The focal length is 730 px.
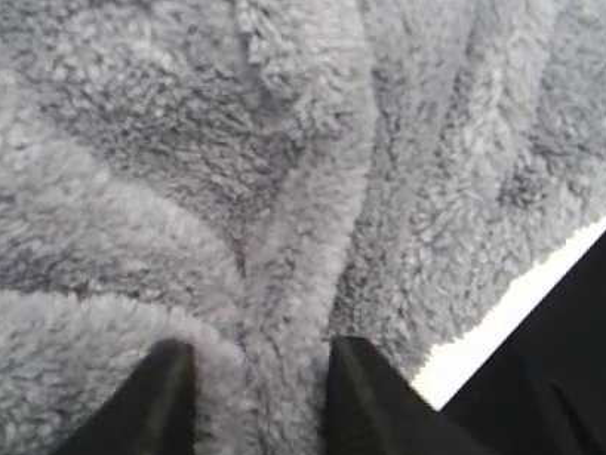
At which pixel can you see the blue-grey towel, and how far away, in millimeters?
[79, 128], 118 millimeters

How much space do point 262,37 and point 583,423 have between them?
0.285 m

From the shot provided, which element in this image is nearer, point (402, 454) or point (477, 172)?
point (402, 454)

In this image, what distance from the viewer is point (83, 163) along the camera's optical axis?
11.9 cm

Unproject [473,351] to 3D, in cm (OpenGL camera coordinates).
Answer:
(4.9, -3.6, -21.7)

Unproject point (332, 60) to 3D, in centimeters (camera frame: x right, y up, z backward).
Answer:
(0.4, 2.5, -10.8)

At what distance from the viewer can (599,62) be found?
135 mm

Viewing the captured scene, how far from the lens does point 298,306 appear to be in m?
0.120

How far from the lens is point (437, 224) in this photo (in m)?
0.133

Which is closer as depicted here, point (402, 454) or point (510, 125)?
point (402, 454)

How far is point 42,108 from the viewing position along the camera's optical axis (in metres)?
0.114

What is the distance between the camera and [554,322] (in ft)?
1.149

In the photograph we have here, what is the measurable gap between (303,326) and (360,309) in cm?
2.4

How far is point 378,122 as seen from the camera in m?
0.117

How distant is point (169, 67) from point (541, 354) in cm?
28.9

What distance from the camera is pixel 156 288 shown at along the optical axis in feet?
0.407

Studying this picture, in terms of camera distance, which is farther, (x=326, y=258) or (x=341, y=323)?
(x=341, y=323)

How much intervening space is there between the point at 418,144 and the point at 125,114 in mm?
48
